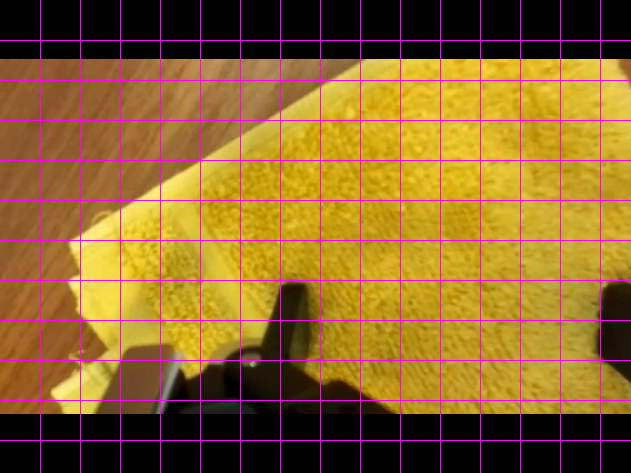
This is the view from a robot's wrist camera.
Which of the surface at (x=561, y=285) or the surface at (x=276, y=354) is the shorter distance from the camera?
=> surface at (x=276, y=354)
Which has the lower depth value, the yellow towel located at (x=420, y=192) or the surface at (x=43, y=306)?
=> yellow towel located at (x=420, y=192)
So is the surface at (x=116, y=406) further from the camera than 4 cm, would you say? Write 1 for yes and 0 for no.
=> 1
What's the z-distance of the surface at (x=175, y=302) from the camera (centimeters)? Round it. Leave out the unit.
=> 17
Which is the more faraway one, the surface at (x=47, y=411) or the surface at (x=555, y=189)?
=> surface at (x=47, y=411)
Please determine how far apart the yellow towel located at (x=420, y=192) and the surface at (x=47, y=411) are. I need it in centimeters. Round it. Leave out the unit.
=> 15
